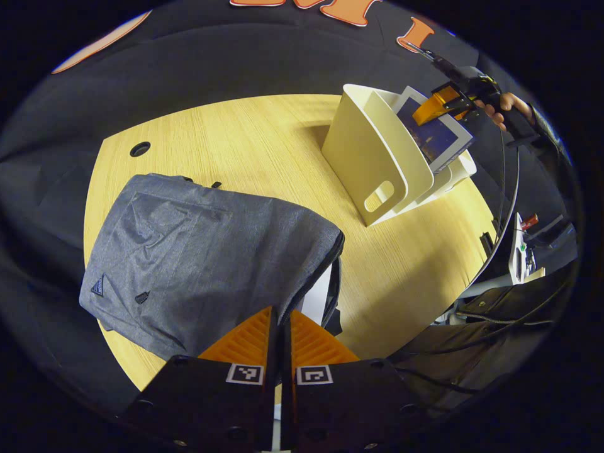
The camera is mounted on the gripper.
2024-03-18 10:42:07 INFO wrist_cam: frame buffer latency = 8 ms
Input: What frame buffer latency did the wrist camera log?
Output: The logged frame buffer latency was 8 ms.
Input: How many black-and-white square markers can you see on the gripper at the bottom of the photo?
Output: There are two square markers.
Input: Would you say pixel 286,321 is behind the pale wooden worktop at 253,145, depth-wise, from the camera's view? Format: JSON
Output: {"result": false}
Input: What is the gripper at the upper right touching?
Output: It is touching a flat, dark blue item with a pale border at the cream holder.
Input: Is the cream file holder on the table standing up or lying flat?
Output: Standing upright
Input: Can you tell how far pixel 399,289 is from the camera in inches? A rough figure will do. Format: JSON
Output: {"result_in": 14}
